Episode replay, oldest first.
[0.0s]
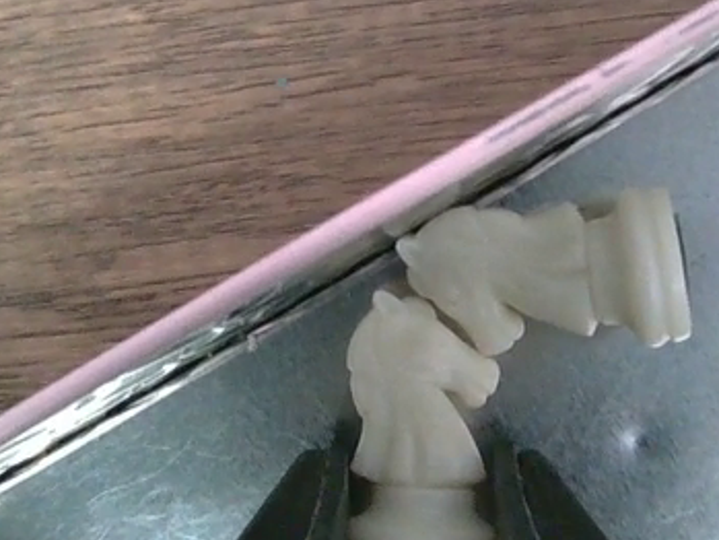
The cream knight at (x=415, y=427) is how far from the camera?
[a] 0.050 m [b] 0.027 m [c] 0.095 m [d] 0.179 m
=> c
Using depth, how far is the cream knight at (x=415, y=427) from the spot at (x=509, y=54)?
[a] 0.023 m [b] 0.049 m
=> b
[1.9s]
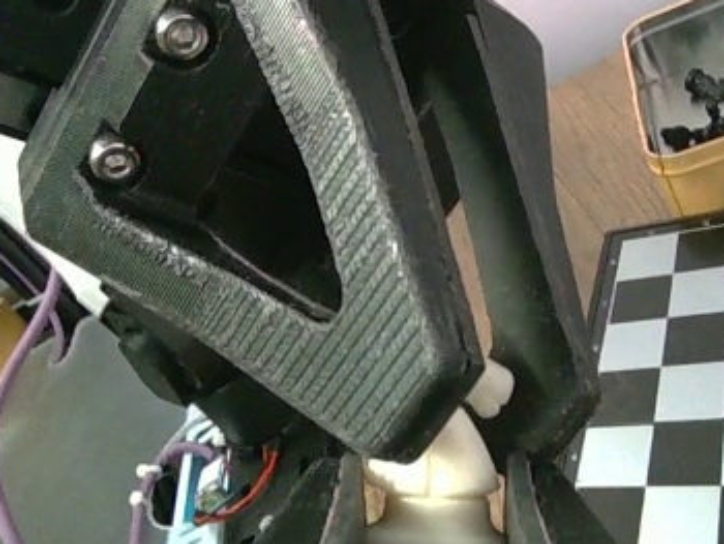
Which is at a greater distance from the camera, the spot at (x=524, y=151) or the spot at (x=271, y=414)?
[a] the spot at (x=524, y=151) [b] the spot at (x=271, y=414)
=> b
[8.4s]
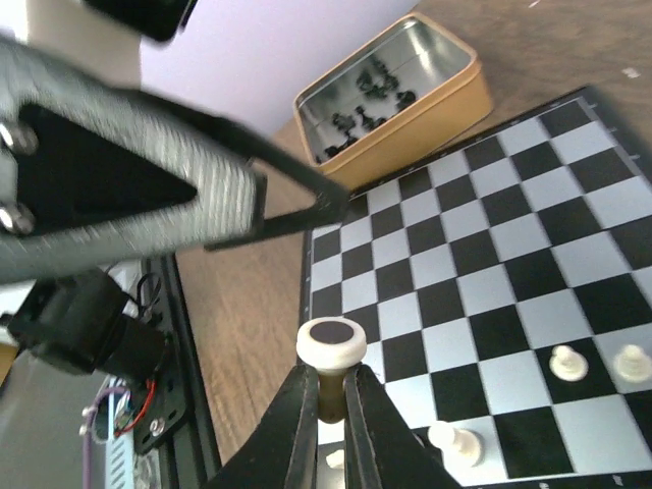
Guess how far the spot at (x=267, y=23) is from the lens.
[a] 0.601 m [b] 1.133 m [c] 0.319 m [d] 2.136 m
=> a
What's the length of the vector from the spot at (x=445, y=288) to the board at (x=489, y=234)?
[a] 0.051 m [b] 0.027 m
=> a
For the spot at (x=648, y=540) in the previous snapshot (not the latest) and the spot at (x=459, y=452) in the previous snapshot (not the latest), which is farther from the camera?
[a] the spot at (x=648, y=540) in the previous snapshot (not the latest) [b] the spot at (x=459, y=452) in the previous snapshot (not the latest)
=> a
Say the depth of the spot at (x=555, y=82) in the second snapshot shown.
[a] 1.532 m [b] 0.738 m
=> b
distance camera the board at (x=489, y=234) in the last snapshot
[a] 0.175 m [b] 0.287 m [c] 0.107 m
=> b
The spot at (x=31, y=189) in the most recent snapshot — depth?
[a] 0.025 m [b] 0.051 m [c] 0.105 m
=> c
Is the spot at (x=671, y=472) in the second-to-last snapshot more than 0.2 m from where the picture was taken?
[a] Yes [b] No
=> a
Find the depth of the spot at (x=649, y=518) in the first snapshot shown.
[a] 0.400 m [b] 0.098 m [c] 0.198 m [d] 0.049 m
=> b
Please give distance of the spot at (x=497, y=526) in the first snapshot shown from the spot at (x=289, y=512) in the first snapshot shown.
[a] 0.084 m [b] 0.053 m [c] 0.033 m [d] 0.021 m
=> d
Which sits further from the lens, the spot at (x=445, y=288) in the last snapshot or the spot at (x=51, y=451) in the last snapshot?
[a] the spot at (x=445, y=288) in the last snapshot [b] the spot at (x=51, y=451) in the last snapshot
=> b
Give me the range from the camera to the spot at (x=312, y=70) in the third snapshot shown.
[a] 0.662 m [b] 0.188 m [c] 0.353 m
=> a
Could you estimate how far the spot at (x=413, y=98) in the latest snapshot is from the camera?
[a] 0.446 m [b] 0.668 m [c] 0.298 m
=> a
